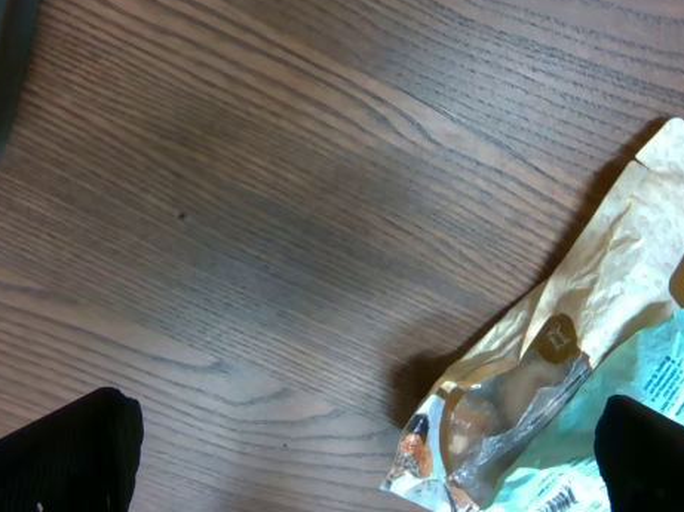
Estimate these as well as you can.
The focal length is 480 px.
The teal packet at x=663, y=370 closer than 350 millimetres to the fingertips? Answer: yes
